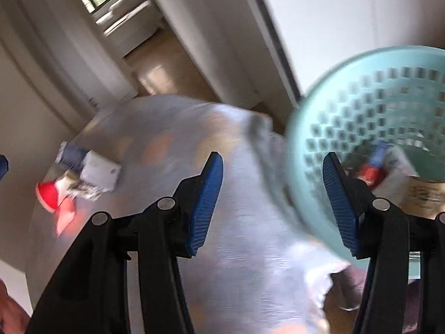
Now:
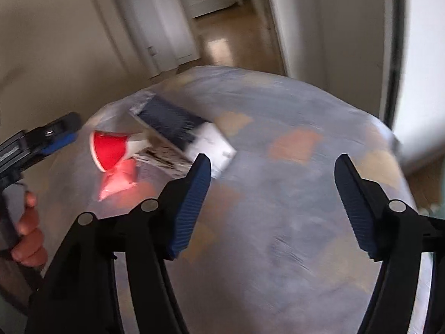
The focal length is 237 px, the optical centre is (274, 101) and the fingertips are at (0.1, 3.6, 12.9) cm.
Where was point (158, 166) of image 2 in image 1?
[81, 195]
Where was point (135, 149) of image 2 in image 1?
[63, 187]
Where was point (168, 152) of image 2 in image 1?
[82, 182]
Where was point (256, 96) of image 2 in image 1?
[135, 120]
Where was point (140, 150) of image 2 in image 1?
[68, 188]
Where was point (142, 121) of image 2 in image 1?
[63, 166]
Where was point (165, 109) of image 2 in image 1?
[73, 151]
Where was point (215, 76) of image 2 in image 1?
[111, 113]
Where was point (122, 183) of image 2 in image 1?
[66, 216]
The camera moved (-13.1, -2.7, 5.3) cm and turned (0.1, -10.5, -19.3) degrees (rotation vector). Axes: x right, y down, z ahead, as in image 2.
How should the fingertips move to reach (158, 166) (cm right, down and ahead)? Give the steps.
In image 1: (81, 195)
Lens distortion: large, but it has little effect on this depth
Corrected for the turn = (81, 195) rotated by (-0.1, 10.5, 19.3) degrees = (127, 130)
Parallax in y = 130 - 166 = -36 px
Pixels from centre = 130 - 101 = 29 px
Depth = (focal length * move down - pixels from centre * move ahead) / parallax = (237 * (-2.7) - 29 * 5.3) / (-36) = (-639.9 - 153.7) / (-36) = -793.6 / (-36) = 22.0 cm
Right of the camera ~ -12.1 cm
Down from the camera ~ 6.9 cm
From the fingertips = (right, down, depth) - fingertips = (-12.1, 6.9, 22.0) - (0.1, 3.6, 12.9) = (-12.2, 3.3, 9.1) cm
Between the fingers? no
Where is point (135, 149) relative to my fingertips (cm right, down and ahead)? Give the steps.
In image 1: (63, 187)
Lens distortion: too large to triangulate
Depth ~ 21.7 cm
Right of the camera ~ -14.9 cm
Down from the camera ~ 5.1 cm
From the fingertips = (right, down, depth) - fingertips = (-14.9, 5.1, 21.7) - (0.1, 3.6, 12.9) = (-15.0, 1.5, 8.8) cm
Between the fingers? no
